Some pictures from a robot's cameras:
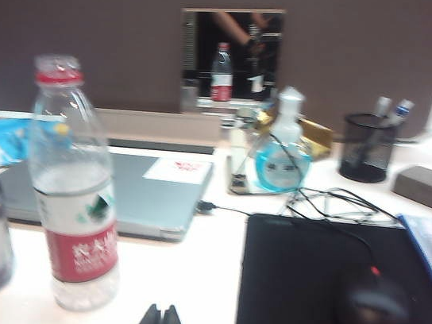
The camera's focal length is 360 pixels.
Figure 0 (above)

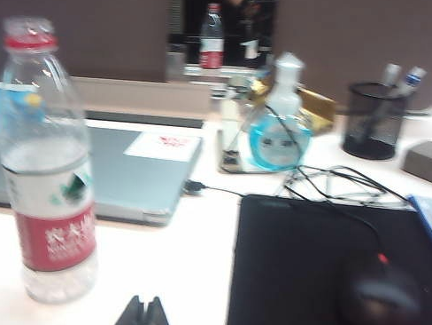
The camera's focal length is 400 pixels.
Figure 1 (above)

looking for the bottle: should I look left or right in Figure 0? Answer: Left
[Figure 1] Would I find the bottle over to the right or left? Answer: Left
